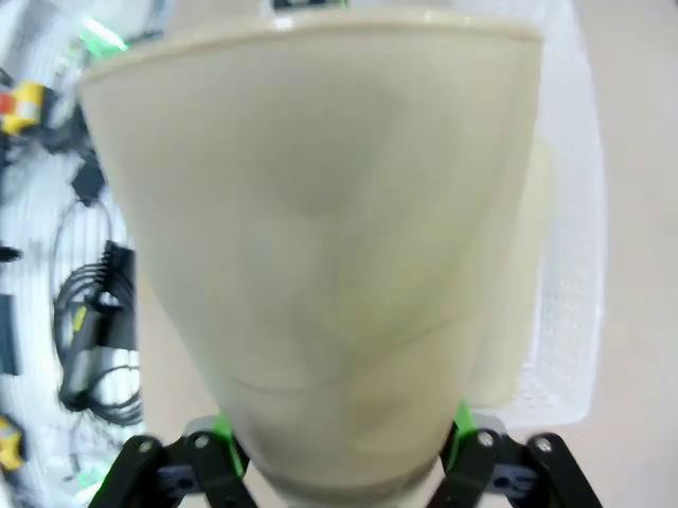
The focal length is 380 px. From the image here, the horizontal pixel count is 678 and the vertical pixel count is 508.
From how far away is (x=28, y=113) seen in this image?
446 mm

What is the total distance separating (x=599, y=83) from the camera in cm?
25.9

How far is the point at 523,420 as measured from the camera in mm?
269

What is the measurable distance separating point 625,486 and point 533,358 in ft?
0.629

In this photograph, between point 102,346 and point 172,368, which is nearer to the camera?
point 172,368

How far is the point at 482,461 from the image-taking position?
8.1 cm

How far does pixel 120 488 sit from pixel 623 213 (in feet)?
1.173

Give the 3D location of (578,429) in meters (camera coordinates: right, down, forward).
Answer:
(0.204, 0.138, 0.263)

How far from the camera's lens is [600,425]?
0.852 feet

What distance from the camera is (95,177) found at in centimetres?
46.4

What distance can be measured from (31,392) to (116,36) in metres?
0.628

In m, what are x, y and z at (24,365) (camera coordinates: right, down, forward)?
(-0.573, 0.180, 0.513)

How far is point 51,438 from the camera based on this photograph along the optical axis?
1.687 ft

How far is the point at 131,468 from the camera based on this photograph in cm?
7.5

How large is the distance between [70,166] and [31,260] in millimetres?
180

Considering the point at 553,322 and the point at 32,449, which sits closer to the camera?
the point at 553,322

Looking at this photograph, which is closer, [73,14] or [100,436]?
[73,14]

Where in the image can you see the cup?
(318,254)
